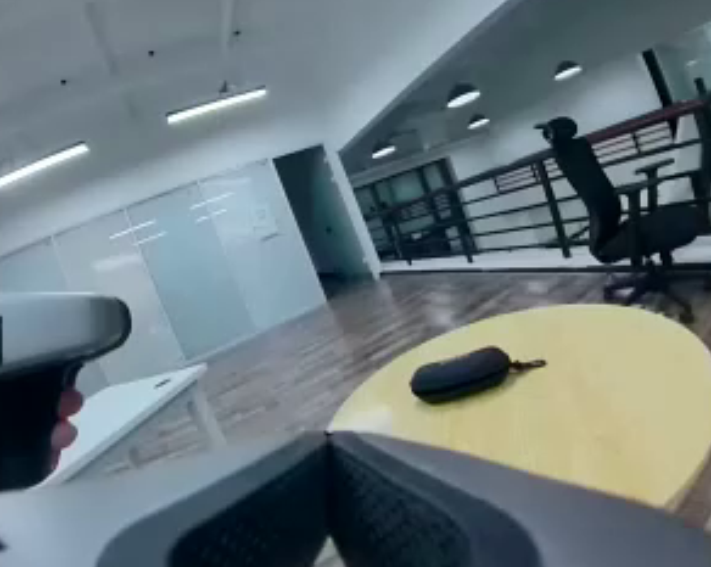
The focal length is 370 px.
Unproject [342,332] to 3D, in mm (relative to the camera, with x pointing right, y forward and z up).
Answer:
(-128, 3608, -479)

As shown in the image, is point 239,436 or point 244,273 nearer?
point 239,436

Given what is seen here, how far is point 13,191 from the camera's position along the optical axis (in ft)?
11.90

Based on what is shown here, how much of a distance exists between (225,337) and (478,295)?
10.635 ft

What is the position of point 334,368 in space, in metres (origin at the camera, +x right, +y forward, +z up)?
(-0.154, 2.808, -0.657)

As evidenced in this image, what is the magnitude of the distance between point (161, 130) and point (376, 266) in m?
3.57

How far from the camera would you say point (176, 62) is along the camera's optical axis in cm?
346.0

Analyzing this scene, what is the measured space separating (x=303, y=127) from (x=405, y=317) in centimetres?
323.7

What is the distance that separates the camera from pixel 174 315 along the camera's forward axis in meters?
4.47

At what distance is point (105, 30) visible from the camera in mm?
2583

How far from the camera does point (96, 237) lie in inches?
161.08

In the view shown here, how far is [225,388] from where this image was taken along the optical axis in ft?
10.53

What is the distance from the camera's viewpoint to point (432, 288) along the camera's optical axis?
3.96 meters

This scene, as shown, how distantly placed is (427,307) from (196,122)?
3862 millimetres

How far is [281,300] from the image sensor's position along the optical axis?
494.6 cm

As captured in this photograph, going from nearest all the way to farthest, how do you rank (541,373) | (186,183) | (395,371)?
(541,373), (395,371), (186,183)

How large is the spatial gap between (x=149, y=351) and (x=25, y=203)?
2640 millimetres

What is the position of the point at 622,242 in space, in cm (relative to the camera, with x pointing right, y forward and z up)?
(137.3, 168.8, 18.7)

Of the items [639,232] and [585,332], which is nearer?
[585,332]

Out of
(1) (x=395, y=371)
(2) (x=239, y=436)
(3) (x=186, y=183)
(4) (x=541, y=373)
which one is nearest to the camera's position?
(4) (x=541, y=373)

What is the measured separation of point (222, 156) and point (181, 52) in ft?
4.89

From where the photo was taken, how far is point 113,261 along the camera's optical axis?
4.18 m

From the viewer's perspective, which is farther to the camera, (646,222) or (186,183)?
(186,183)
